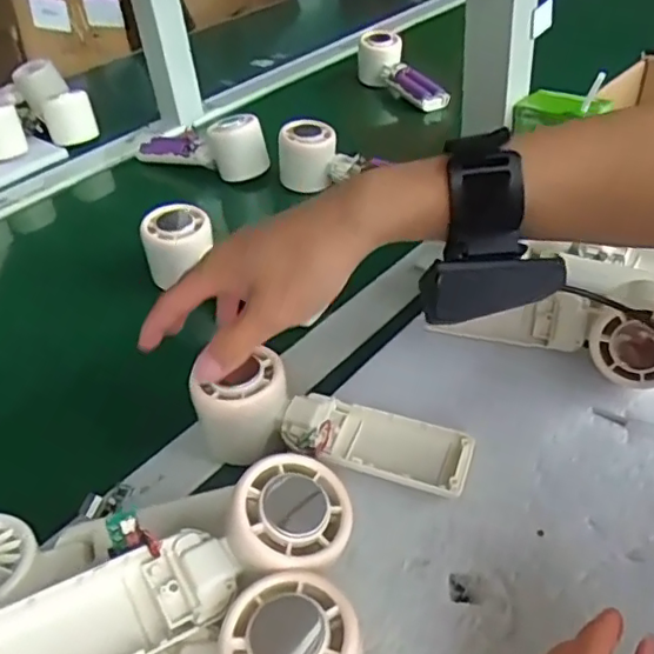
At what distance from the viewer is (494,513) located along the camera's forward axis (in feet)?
1.172

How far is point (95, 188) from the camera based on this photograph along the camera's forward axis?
840 mm

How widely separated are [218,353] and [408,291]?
0.211 meters

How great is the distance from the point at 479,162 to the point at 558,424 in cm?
17.7

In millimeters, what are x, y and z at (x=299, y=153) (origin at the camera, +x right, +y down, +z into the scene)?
(-27, -170, 654)

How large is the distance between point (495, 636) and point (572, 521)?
7.6 cm

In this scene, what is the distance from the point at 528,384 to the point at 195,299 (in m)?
0.220

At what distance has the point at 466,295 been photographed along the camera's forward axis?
1.106 ft

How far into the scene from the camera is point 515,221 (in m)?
0.326

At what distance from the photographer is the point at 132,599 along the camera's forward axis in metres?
0.288

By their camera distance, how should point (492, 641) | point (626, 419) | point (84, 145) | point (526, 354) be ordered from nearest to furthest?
point (492, 641)
point (626, 419)
point (526, 354)
point (84, 145)

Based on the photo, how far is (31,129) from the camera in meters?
0.822

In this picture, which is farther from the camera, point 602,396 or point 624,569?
point 602,396

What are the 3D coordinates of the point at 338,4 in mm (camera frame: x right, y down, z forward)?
(26, -740, 1529)

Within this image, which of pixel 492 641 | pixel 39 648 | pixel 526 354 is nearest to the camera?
pixel 39 648

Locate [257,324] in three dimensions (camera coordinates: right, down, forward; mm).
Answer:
(-36, -2, 343)

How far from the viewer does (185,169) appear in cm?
74.0

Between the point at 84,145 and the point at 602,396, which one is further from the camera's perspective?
the point at 84,145

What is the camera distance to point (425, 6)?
1.202m

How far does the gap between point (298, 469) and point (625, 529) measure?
173 millimetres

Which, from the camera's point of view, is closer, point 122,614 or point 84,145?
point 122,614

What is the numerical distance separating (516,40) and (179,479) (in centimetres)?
39.9

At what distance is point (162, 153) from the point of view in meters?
0.740
